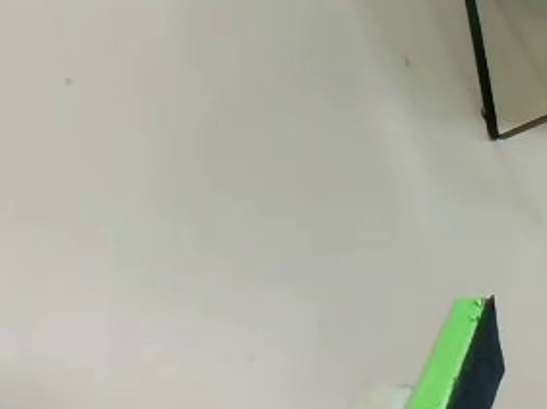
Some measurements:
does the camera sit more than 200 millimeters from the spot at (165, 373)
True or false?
true
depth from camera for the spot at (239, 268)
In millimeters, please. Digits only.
420
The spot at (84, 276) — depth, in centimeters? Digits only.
35.4
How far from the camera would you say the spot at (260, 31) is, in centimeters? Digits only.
47.5
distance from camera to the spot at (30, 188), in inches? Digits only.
13.7
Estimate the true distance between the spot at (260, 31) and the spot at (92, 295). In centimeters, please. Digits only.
22.3
